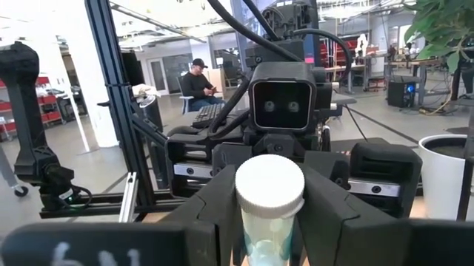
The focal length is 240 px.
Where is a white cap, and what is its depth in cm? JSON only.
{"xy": [269, 174], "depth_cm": 8.9}
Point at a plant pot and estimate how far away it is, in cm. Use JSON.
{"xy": [441, 147], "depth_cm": 42.9}
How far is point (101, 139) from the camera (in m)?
3.991
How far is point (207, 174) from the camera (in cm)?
20.1
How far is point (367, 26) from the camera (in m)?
4.796
